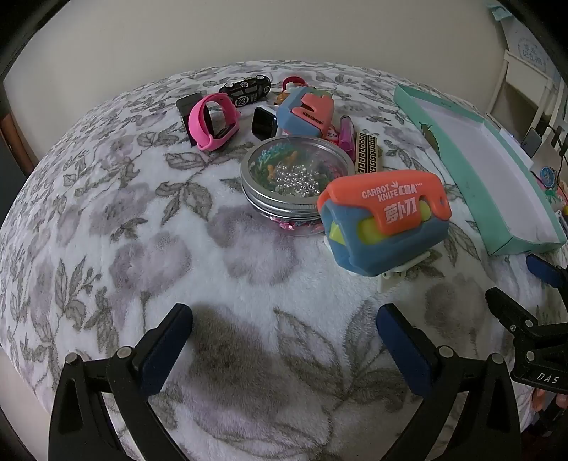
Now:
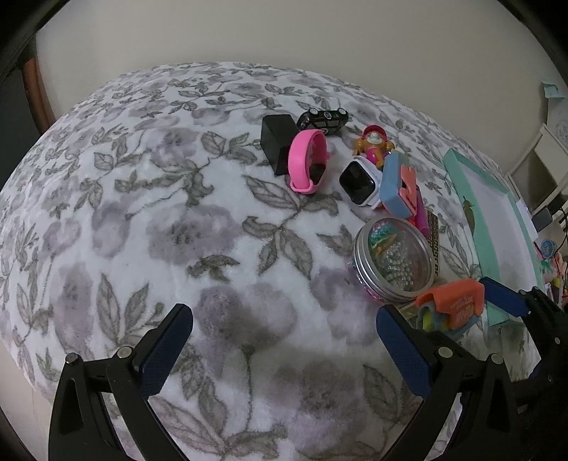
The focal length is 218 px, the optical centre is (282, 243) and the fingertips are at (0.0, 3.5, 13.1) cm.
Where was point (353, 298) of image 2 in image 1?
[256, 231]
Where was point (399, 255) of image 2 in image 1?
[297, 168]
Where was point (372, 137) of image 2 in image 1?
[288, 87]
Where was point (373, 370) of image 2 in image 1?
[288, 316]
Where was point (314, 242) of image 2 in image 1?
[216, 187]
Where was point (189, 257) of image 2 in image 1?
[113, 227]
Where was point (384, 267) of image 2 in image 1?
[273, 182]
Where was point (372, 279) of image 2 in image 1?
[256, 196]
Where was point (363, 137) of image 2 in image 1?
[282, 91]
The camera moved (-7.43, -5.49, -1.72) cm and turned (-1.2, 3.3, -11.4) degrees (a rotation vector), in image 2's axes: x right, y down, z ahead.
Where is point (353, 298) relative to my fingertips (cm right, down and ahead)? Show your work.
Match in image 1: (256, 231)
Lens distortion: small
With the camera's turn undone = (256, 231) rotated by (1.2, -3.3, 11.4) degrees = (247, 220)
Shift in x = 247 − 353 = -106 px
Pixels from centre = 247 − 282 = -35 px
Depth = (focal length × move right − pixels from centre × move ahead) ÷ shift = (218 × (-7.43) − (-35) × (-1.72)) ÷ (-106) = (-1619.74 − 60.2) ÷ (-106) = -1679.94 ÷ (-106) = 15.8 cm
Right of the camera ≈ 5.4 cm
Down from the camera ≈ 4.2 cm
From the fingertips = (right, down, depth) − fingertips = (5.4, 4.2, 15.8) − (0.0, 3.5, 13.1) = (5.4, 0.7, 2.7) cm
Between the fingers? no
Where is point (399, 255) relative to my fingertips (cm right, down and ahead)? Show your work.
Match in image 1: (297, 168)
Lens distortion: too large to triangulate
Depth by eye ≈ 14.4 cm
Right of the camera ≈ 8.5 cm
Down from the camera ≈ 0.9 cm
From the fingertips = (right, down, depth) − fingertips = (8.5, 0.9, 14.4) − (0.0, 3.5, 13.1) = (8.5, -2.6, 1.3) cm
Between the fingers? no
